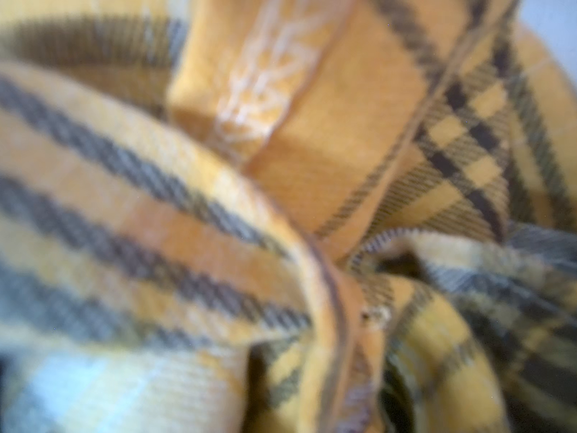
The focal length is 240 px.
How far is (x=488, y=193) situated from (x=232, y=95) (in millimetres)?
76

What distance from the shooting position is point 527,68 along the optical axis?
80mm

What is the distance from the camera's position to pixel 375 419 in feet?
0.216

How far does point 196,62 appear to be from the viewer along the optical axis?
0.159ft

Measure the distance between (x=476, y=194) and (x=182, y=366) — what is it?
0.089 meters

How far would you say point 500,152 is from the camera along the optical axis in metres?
0.075

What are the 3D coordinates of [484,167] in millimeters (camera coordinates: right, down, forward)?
(55, -13, 75)

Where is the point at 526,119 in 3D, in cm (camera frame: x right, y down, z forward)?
(7.2, -2.7, 8.2)

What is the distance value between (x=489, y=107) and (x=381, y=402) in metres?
0.089

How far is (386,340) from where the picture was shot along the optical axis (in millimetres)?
71

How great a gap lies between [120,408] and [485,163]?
105 mm

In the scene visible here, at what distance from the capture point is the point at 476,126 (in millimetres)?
73

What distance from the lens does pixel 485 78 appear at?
0.235 feet

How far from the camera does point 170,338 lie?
0.158 ft

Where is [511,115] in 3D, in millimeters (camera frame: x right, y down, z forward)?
(67, -29, 82)

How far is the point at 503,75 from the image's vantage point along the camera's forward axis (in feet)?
0.237
